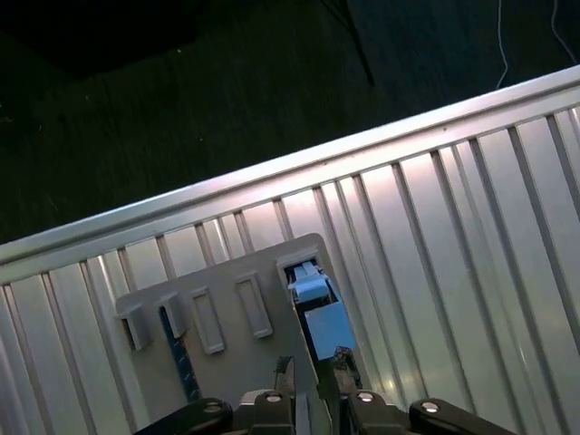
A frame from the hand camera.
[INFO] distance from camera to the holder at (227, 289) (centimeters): 33.5
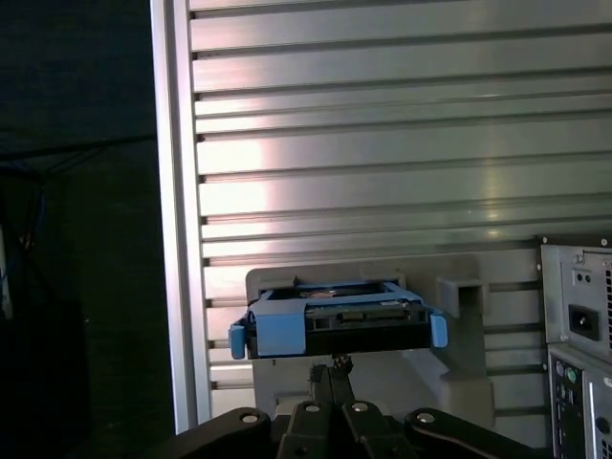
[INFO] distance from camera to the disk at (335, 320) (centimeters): 20.6
